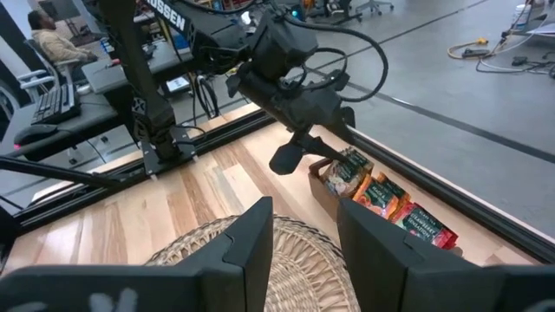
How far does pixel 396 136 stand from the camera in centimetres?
205.0

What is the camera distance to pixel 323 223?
1.526 feet

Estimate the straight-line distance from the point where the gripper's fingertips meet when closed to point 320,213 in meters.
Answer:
0.388

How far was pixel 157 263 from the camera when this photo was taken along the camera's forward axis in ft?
1.503

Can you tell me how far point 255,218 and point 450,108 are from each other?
251.3cm

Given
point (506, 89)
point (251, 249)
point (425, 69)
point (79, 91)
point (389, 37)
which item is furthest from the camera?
point (389, 37)

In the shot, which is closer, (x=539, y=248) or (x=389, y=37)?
(x=539, y=248)

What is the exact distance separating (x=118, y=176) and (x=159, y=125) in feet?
0.542

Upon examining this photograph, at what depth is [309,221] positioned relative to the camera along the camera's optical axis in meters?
0.474

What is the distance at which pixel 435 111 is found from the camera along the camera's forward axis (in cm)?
218.4

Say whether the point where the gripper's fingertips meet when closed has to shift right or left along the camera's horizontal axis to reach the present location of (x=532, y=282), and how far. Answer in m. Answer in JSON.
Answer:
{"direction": "right", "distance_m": 0.022}

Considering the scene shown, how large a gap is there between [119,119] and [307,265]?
2.761 ft

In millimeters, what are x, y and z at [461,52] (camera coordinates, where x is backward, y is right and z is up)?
(-2837, 1857, 1057)

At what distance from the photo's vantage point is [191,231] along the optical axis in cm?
50.2

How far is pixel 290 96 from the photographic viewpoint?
40.3 centimetres

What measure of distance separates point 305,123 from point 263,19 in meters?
0.150

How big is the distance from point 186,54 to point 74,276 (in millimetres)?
1091

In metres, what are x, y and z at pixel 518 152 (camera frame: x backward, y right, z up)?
(-1.653, 1.416, 0.022)

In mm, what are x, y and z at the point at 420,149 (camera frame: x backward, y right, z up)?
(-1881, 947, 48)

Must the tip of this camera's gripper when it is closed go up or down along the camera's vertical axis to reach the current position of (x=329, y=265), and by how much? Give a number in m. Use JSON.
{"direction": "down", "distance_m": 0.134}

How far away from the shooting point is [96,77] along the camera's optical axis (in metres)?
0.999

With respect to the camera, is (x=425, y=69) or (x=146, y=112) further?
(x=425, y=69)

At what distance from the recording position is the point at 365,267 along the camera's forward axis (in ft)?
0.262

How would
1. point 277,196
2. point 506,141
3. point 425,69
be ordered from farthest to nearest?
point 425,69 > point 506,141 > point 277,196

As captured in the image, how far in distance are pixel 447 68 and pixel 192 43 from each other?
9.716 feet

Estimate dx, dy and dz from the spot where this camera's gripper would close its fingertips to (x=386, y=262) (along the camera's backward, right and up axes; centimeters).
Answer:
(4.2, 1.5, -0.7)

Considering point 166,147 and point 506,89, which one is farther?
point 506,89
